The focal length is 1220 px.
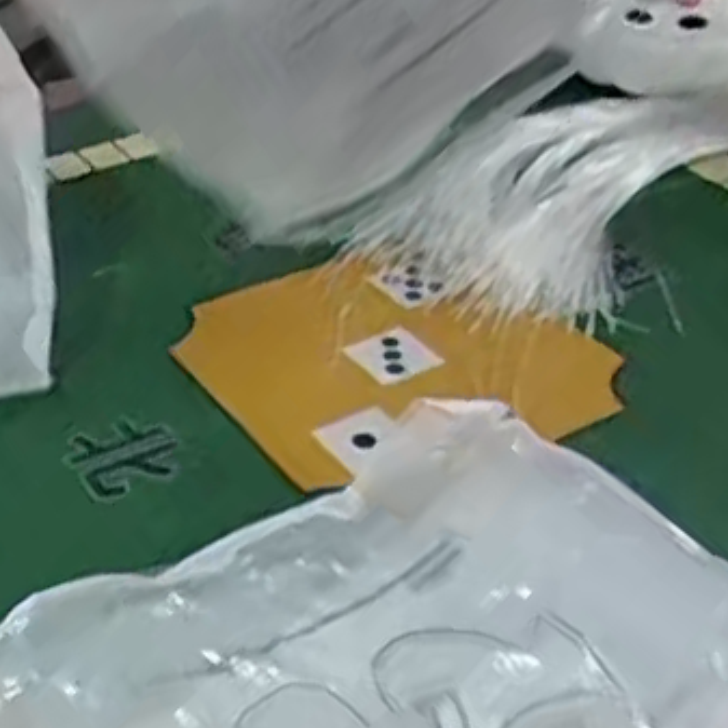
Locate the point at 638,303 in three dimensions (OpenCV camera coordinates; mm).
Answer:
(166, -37, 768)

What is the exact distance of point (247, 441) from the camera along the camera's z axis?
651 mm

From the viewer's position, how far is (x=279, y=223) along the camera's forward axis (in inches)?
30.97

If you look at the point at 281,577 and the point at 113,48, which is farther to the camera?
the point at 113,48

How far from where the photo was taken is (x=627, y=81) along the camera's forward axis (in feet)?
3.339

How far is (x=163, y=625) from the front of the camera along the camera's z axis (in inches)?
20.43

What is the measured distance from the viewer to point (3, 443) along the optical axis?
627 millimetres

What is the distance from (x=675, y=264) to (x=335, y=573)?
39.4cm

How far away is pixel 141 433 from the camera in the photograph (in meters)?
0.654

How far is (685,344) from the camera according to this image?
0.760 m

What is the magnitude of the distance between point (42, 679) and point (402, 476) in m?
0.187

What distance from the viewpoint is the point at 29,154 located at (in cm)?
75.8

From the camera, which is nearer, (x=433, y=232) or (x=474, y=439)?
(x=474, y=439)

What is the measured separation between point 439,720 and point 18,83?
1.752 feet

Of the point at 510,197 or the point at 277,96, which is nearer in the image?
the point at 277,96

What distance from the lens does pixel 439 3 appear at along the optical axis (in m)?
0.764

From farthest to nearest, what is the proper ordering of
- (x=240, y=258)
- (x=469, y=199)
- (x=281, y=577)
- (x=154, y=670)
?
(x=469, y=199) > (x=240, y=258) > (x=281, y=577) > (x=154, y=670)

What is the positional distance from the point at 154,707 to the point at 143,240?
0.351 metres

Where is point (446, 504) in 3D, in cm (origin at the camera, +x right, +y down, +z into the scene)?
(3.6, 6.4, 56.4)

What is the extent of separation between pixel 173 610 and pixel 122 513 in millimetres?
87

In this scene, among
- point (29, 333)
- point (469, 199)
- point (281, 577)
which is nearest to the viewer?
point (281, 577)

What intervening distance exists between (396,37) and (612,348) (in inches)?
9.30

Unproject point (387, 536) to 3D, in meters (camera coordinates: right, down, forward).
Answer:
(0.010, 0.079, 0.567)
